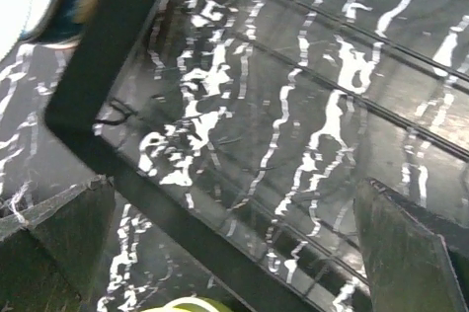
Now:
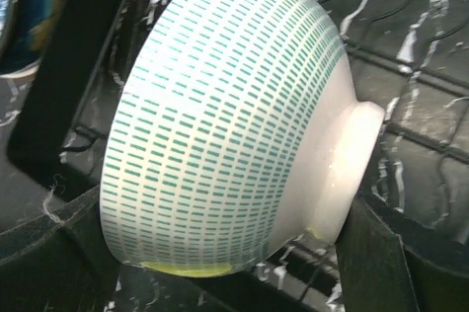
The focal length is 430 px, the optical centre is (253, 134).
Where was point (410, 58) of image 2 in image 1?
[447, 62]
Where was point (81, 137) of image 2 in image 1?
[117, 112]
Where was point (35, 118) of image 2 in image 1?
[73, 88]
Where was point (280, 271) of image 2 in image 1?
[291, 264]
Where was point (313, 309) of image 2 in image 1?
[318, 307]
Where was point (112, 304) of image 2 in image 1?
[126, 276]
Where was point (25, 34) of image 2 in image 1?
[71, 5]
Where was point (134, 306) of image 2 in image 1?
[148, 280]
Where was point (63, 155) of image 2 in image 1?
[98, 127]
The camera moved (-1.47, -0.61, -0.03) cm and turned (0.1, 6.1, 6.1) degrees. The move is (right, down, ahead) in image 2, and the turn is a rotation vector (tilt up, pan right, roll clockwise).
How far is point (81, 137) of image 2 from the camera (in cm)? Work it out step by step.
Same point in image 1: (117, 112)
Lens distortion: small
With the camera's turn undone = (117, 112) rotated by (-0.1, -6.1, -6.1) degrees = (63, 130)
Shift in x = 63 − 81 = -18 px
Pixels from centre = 63 − 253 = -190 px
Depth = (focal length × move right − pixels from centre × move ahead) / shift = (430 × (-1.47) − (-190) × (-0.03)) / (-18) = (-632.1 − 5.7) / (-18) = -637.8 / (-18) = 35.4 cm
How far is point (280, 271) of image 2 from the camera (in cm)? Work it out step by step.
Same point in image 1: (291, 264)
Lens distortion: small
With the camera's turn undone = (291, 264) rotated by (-0.1, -6.1, -6.1) degrees = (259, 262)
Shift in x = 259 − 280 = -21 px
Pixels from centre = 259 − 253 = 6 px
Depth = (focal length × move right − pixels from centre × move ahead) / shift = (430 × (-1.47) − 6 × (-0.03)) / (-21) = (-632.1 − (-0.18)) / (-21) = -631.92 / (-21) = 30.1 cm
